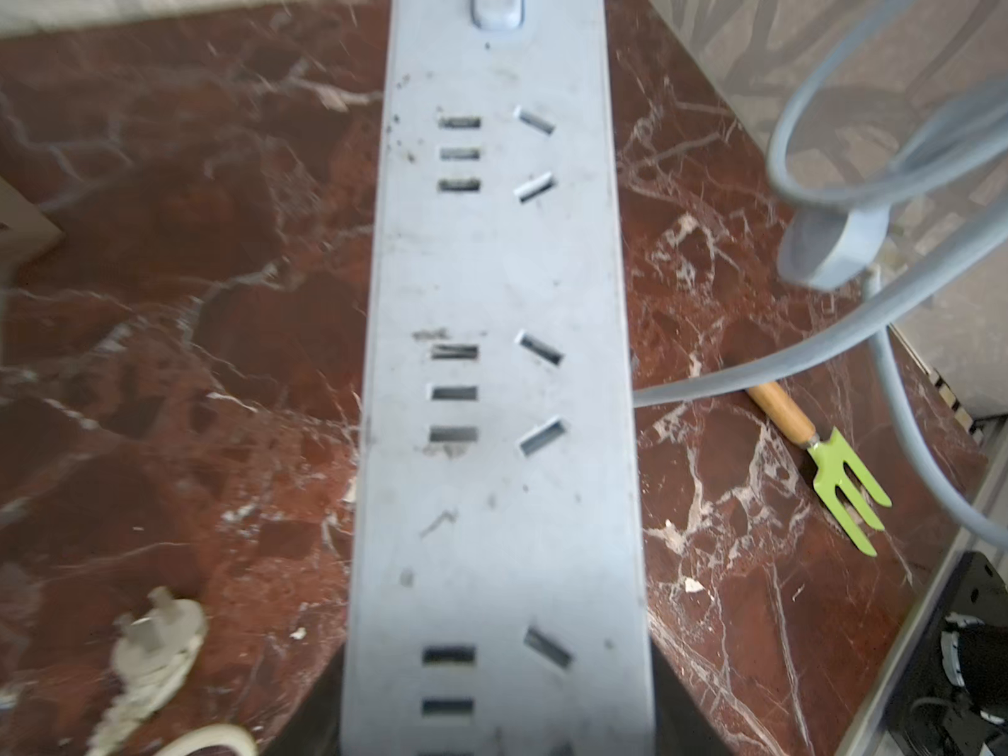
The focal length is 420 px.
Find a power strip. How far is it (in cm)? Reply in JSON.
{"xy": [499, 641], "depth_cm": 6.0}
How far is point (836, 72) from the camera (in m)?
0.497
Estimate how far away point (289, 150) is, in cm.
32.1
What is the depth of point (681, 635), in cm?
30.0
